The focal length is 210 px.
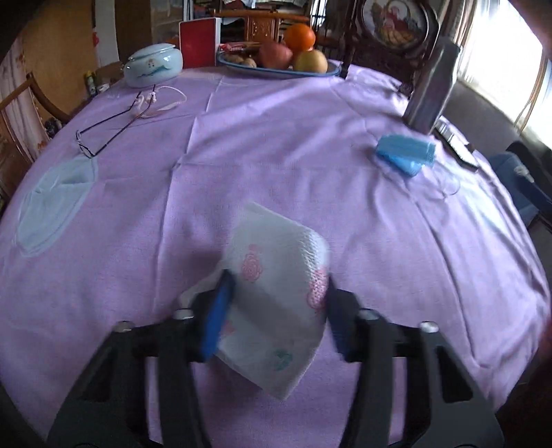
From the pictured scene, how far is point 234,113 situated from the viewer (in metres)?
0.244

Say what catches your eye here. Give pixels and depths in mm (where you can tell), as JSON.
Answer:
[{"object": "fruit plate", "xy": [276, 74], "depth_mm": 347}, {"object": "folded white paper napkin", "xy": [276, 286], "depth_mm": 98}, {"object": "red box", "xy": [200, 43]}, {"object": "flat pale blue mask", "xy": [55, 203]}, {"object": "purple tablecloth", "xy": [276, 145], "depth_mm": 211}, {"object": "crumpled blue face mask", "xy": [405, 153], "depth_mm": 196}]

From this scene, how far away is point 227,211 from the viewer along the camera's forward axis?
6.09 inches

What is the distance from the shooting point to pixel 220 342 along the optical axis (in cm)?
9.8

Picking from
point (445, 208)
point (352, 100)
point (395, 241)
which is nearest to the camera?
point (395, 241)

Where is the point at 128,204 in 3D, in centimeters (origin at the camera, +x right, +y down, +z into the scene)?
(-12.4, -1.3, 14.7)

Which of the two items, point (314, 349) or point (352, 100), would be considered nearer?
point (314, 349)

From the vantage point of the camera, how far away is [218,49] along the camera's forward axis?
15.40 inches

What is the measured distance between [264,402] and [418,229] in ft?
0.615

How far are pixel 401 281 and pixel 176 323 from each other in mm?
151

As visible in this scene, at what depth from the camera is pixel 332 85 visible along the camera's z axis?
0.385m

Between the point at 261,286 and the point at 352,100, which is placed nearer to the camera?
the point at 261,286

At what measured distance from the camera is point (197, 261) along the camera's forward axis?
12.9 cm

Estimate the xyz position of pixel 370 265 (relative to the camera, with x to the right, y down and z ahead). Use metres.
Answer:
(0.068, 0.033, 0.142)

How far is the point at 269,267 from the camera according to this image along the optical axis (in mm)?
102

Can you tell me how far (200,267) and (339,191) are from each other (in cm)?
13.0

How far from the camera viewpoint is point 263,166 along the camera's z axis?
0.189 meters

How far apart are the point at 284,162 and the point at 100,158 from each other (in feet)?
0.705
